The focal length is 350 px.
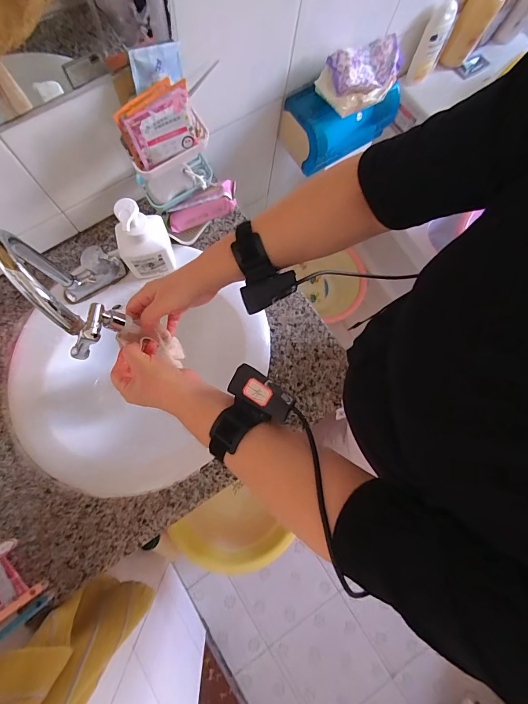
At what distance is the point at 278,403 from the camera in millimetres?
368

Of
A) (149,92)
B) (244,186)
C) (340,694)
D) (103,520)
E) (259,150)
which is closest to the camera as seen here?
(149,92)

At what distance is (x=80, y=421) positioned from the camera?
62.9 cm

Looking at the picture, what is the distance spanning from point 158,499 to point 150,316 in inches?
14.03

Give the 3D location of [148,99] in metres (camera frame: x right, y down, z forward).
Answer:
(-0.165, -0.358, 0.454)

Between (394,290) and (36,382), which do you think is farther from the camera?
(394,290)

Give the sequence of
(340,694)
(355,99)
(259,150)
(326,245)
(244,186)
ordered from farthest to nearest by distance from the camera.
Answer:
(340,694), (244,186), (259,150), (355,99), (326,245)

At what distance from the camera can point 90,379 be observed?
666 mm

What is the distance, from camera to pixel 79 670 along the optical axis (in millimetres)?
517

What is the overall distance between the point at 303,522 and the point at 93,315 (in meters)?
0.304

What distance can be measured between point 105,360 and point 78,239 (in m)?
0.256

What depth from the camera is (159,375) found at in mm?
381

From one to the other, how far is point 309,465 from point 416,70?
0.991m

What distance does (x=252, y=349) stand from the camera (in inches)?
26.33

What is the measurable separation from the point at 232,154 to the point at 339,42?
1.353 ft

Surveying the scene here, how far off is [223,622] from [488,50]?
1.898 m

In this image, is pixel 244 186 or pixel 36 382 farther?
pixel 244 186

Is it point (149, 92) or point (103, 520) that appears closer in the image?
point (149, 92)

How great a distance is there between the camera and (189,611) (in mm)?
1179

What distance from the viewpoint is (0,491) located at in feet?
1.914

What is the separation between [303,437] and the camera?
37.4 cm

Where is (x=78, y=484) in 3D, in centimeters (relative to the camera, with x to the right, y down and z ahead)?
(-32.3, 22.5, 58.9)

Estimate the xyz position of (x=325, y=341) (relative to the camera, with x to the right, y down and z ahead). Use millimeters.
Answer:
(114, -26, 684)
